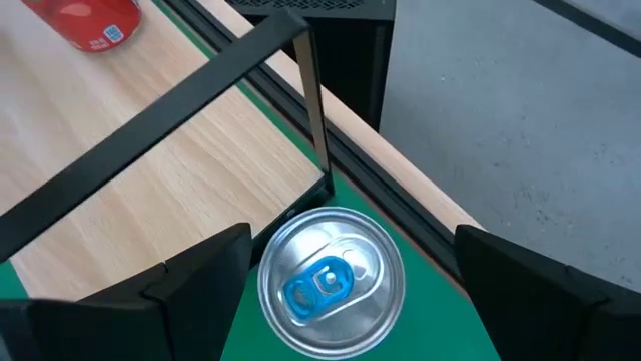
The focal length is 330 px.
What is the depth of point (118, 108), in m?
0.25
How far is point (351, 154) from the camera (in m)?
0.26
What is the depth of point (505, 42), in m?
1.27
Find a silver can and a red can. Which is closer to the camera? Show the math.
Silver can: pixel (331, 271), depth ≈ 11.4 cm
Red can: pixel (96, 23), depth ≈ 24.1 cm
Depths: 11.4 < 24.1
Closer to the camera: silver can
